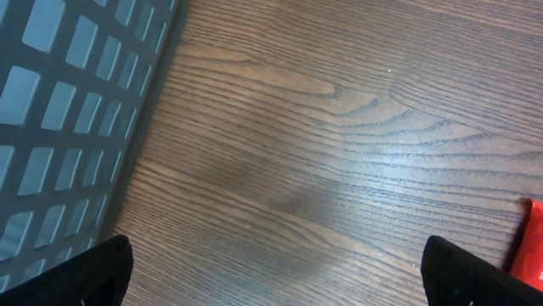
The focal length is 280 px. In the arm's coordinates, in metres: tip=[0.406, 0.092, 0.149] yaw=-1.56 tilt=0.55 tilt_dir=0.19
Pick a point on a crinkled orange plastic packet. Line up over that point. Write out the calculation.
Crinkled orange plastic packet: pixel (527, 269)
Going straight down, the gripper lands at: (290, 205)
Gap right in the image ≈ 0.184 m
Gap up in the image ≈ -0.044 m
Image right, in the arm's axes = (cos(yaw), sin(yaw)) = (cos(-1.56), sin(-1.56)) = (0.011, -1.000)
Image up, in the arm's axes = (-sin(yaw), cos(yaw)) = (1.000, 0.011)
Move = gap right · image right + gap up · image up = 0.184 · (0.011, -1.000) + (-0.044) · (1.000, 0.011) = (-0.042, -0.184) m
Target = tip + move = (0.406, 0.092) + (-0.042, -0.184) = (0.364, -0.092) m
Distance to move = √((-0.042)² + (-0.184)²) = 0.189 m
Already lined up (within 0.02 m)? 0.189 ≥ 0.02, so no
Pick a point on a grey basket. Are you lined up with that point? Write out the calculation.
Grey basket: pixel (81, 63)
Going straight down, the gripper lands at: (290, 205)
Gap right in the image ≈ -0.109 m
Gap up in the image ≈ 0.087 m
Image right, in the arm's axes = (cos(yaw), sin(yaw)) = (cos(-1.56), sin(-1.56)) = (0.011, -1.000)
Image up, in the arm's axes = (-sin(yaw), cos(yaw)) = (1.000, 0.011)
Move = gap right · image right + gap up · image up = -0.109 · (0.011, -1.000) + 0.087 · (1.000, 0.011) = (0.086, 0.110) m
Target = tip + move = (0.406, 0.092) + (0.086, 0.110) = (0.492, 0.202) m
Distance to move = √(0.086² + 0.110²) = 0.140 m
Lined up (within 0.02 m)? 0.140 ≥ 0.02, so no
